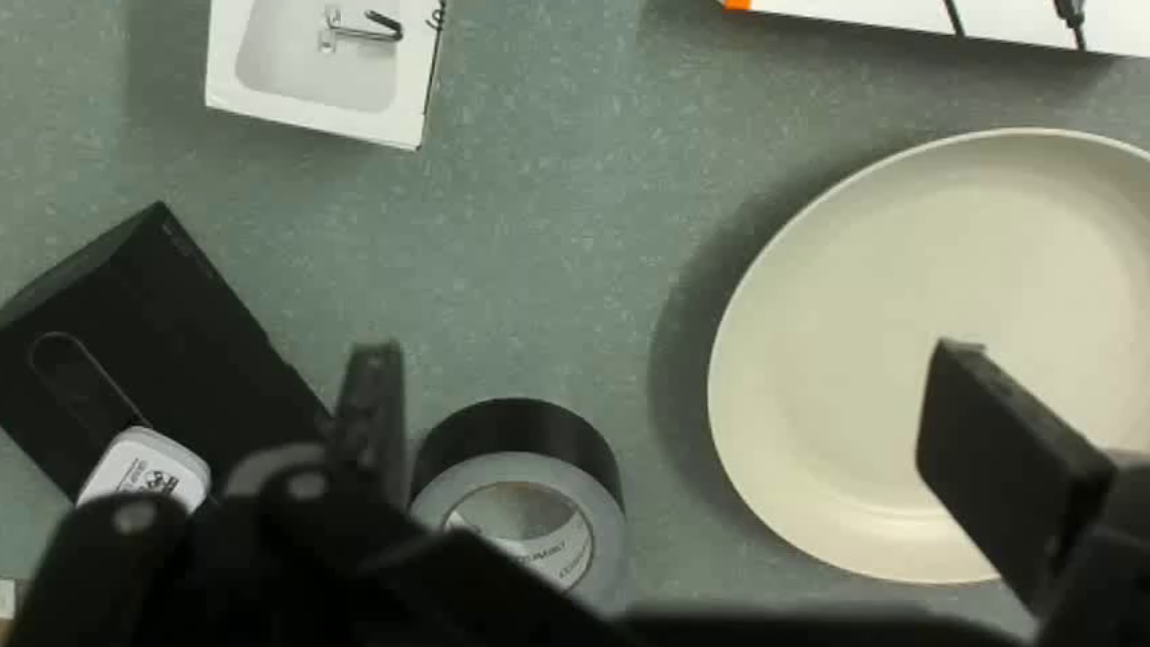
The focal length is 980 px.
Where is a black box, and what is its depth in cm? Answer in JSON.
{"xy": [126, 345], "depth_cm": 44.5}
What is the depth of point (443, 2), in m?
0.38
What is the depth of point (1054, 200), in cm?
47.2
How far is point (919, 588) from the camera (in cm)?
57.8
